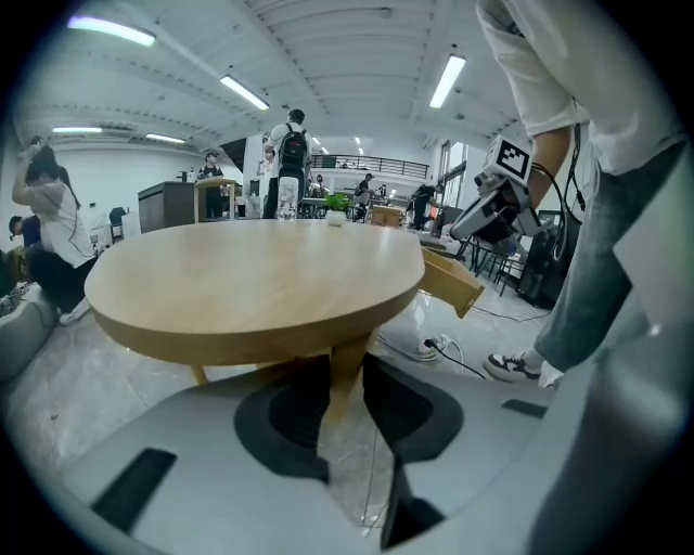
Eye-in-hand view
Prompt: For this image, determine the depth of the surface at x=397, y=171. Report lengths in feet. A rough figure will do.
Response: 22 feet

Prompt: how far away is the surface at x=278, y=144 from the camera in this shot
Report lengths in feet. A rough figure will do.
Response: 5 feet

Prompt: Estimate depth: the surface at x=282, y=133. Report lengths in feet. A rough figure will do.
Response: 5 feet

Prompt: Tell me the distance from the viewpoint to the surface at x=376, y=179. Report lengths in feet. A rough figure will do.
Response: 23 feet

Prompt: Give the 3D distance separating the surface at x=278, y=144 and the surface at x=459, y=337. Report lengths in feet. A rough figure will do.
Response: 8 feet

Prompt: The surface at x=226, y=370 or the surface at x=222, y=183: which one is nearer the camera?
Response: the surface at x=226, y=370

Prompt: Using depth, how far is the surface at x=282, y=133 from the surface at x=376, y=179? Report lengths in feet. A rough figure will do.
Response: 22 feet

